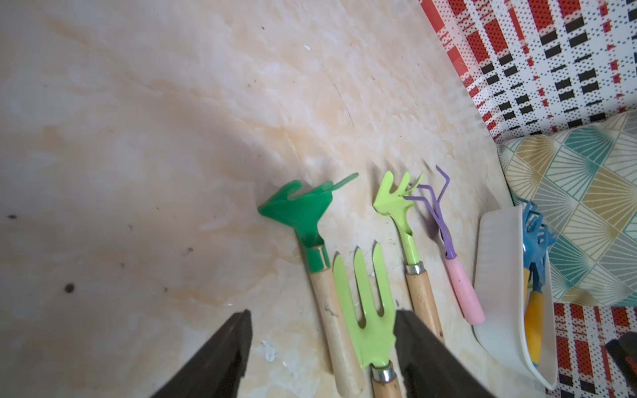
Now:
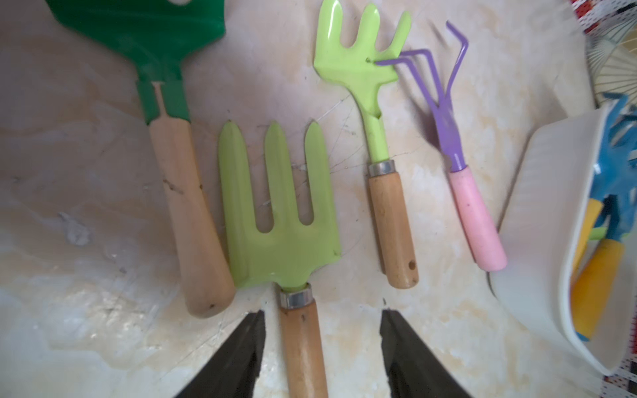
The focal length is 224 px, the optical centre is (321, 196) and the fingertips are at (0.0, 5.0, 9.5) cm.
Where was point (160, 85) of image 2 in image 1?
[321, 248]
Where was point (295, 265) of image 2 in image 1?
[380, 348]
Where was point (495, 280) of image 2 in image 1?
[477, 329]
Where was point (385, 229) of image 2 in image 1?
[423, 310]
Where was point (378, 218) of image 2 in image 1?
[415, 302]
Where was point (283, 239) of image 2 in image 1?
[371, 330]
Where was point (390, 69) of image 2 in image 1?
[411, 201]
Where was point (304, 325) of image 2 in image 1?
[395, 391]
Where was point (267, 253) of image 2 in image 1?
[365, 342]
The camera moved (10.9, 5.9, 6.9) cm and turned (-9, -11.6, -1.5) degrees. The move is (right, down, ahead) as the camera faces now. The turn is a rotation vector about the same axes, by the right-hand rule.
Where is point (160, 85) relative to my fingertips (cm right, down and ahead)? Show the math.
In image 1: (321, 248)
Lens distortion: small
With the camera's turn undone = (321, 248) rotated by (9, 11.6, 1.5) degrees = (366, 213)
Disparity in x = 366 - 160 = 206 px
Pixels from centre = 366 - 321 = 45 px
Depth = (focal length * move right - pixels from centre * move ahead) / disparity = (224 * 10.9 - 45 * 6.9) / 206 = (2441.6 - 310.5) / 206 = 2131.1 / 206 = 10.3 cm
Right of the camera: about -7.5 cm
Down from the camera: about -4.8 cm
Offset = (right, down, depth) - fingertips = (-7.5, -4.8, 10.3) - (0.0, 5.0, 9.5) = (-7.5, -9.8, 0.8) cm
Is that point where the fingertips would close? no
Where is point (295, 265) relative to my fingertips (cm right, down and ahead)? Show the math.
In image 1: (380, 348)
Lens distortion: small
With the camera's turn undone = (380, 348) rotated by (9, 11.6, 1.5) degrees = (420, 312)
Disparity in x = 420 - 295 = 125 px
Pixels from centre = 420 - 321 = 99 px
Depth = (focal length * move right - pixels from centre * move ahead) / disparity = (224 * 10.9 - 99 * 6.9) / 125 = (2441.6 - 683.1) / 125 = 1758.5 / 125 = 14.1 cm
Right of the camera: about -1.7 cm
Down from the camera: about 4.1 cm
Offset = (right, down, depth) - fingertips = (-1.7, 4.1, 14.1) - (0.0, 5.0, 9.5) = (-1.7, -0.9, 4.6) cm
Is that point where the fingertips would close? no
